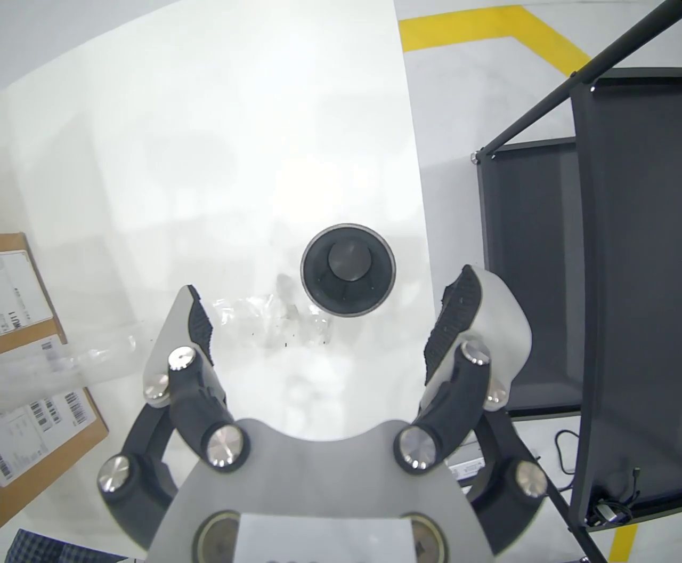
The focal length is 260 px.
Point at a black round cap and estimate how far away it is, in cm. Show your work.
Position in the image: (348, 277)
Opposite edges: (301, 273), (394, 267)
Size in pixels = sqrt((394 - 301)^2 + (273 - 267)^2) = 93 px
Real size ≈ 4.9 cm
Depth = focal length * real size / size in pixels = 260 * 4.9 / 93 = 13.7 cm
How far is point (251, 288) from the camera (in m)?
0.221
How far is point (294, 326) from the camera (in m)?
0.220
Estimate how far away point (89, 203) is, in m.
0.228
